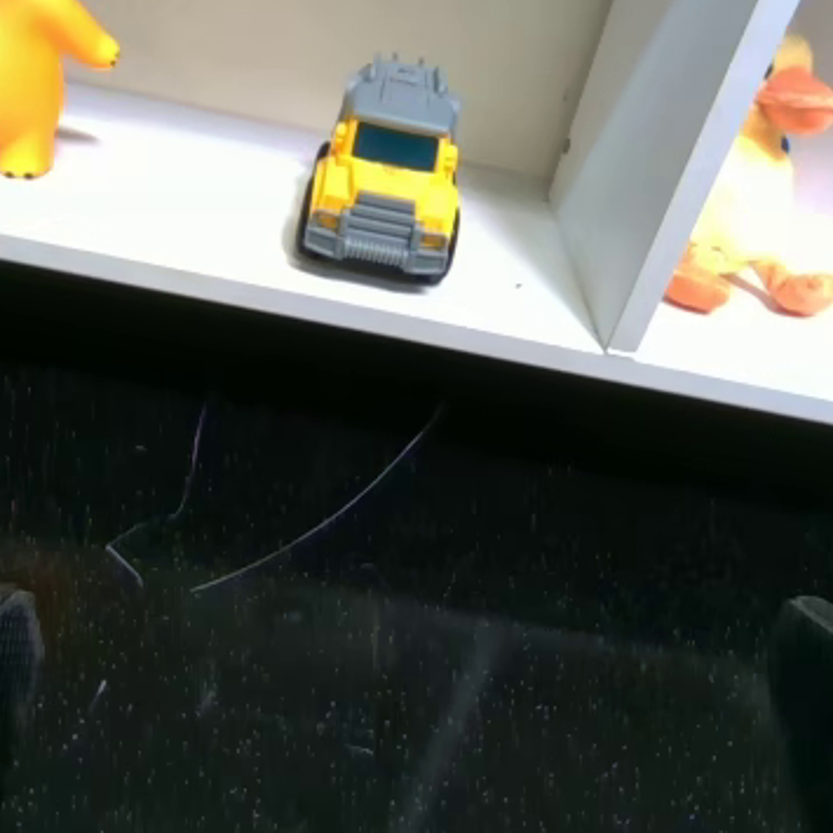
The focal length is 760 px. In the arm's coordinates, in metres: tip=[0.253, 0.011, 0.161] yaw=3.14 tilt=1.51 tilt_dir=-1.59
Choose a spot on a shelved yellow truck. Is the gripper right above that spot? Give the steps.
Shelved yellow truck: pixel (383, 186)
Where the gripper would land: below the image
Offset right in the image ≈ -0.005 m
Offset up in the image ≈ 0.218 m
Image right, in the arm's axes = (cos(yaw), sin(yaw)) = (cos(3.14), sin(3.14)) = (-1.000, 0.002)
Image up, in the arm's axes = (-sin(yaw), cos(yaw)) = (-0.002, -1.000)
Move = offset right * image right + offset up * image up = -0.005 * (-1.000, 0.002) + 0.218 * (-0.002, -1.000) = (0.005, -0.218) m
Goal = tip + move = (0.253, 0.011) + (0.005, -0.218) = (0.258, -0.207) m
Distance to move = sqrt(0.005^2 + (-0.218)^2) = 0.218 m
Lined up (within 0.02 m)? 0.218 >= 0.02, so no
